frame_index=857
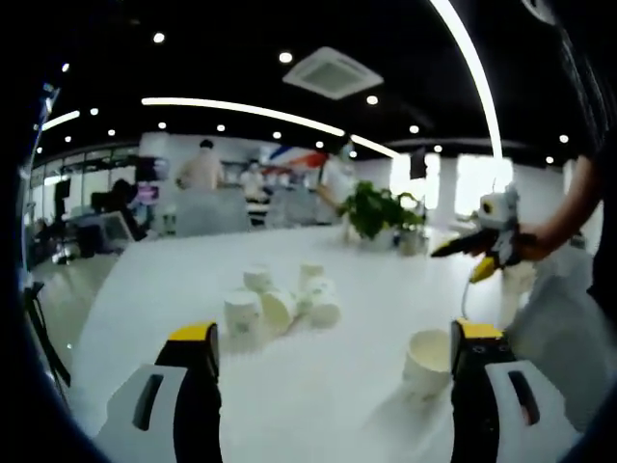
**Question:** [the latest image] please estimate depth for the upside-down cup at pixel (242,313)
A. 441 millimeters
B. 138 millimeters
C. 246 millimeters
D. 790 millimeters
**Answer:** C

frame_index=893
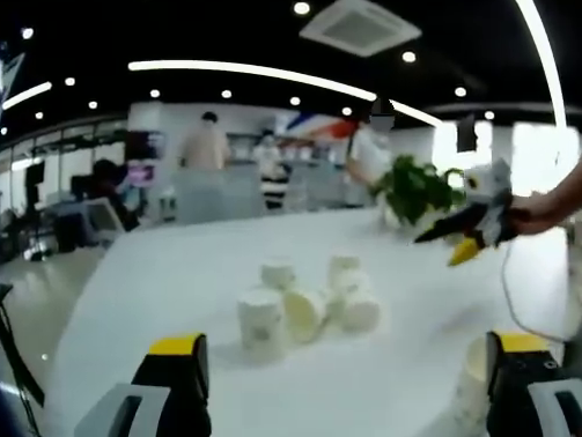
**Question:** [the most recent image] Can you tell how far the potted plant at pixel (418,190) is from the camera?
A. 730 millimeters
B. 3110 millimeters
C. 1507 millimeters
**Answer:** A

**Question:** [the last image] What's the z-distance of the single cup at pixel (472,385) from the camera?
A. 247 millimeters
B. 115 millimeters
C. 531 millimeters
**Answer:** B

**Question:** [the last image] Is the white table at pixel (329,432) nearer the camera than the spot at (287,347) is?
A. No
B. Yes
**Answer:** B

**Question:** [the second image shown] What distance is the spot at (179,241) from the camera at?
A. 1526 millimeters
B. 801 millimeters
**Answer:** B

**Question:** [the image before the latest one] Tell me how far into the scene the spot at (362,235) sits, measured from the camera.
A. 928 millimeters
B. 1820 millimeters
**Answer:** A

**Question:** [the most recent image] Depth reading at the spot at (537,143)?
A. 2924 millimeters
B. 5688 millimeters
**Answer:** A

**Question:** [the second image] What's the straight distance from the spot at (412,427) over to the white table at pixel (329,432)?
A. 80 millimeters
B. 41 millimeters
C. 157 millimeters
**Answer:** A

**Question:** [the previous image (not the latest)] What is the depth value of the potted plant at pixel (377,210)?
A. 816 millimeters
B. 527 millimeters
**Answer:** A

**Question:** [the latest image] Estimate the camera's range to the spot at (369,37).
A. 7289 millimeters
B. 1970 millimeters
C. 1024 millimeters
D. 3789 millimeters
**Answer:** B

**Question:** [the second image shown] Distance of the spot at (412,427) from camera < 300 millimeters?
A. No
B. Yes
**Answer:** B

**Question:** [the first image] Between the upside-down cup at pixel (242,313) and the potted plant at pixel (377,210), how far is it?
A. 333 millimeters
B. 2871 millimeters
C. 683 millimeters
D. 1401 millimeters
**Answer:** C

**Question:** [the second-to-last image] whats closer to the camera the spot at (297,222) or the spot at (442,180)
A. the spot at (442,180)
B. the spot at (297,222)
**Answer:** B

